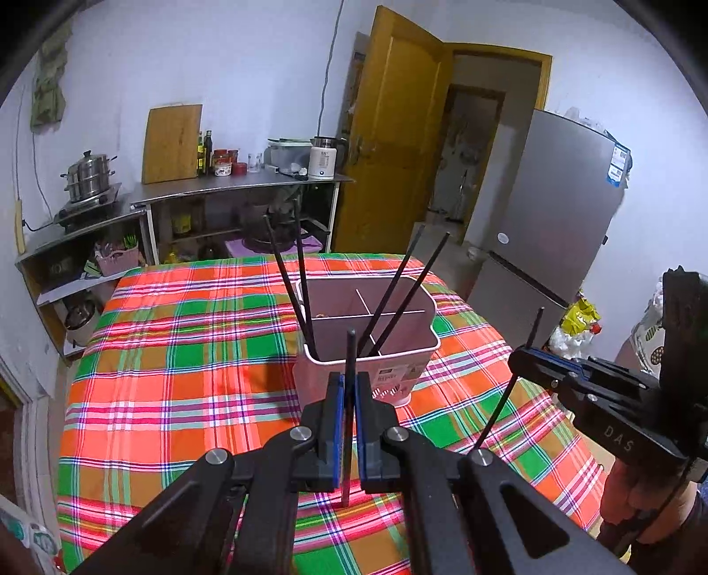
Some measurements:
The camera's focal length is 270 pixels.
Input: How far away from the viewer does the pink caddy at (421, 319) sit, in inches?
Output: 12.4 in.
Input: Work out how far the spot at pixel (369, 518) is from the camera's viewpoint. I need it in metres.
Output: 0.219 m.
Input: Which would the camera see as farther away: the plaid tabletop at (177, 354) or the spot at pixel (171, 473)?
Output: The plaid tabletop at (177, 354).
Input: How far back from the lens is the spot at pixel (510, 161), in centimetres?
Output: 223.0 cm.
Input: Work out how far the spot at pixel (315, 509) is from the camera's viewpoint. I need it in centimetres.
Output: 21.9 cm.
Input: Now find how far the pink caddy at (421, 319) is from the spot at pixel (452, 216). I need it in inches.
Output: 152.3 in.
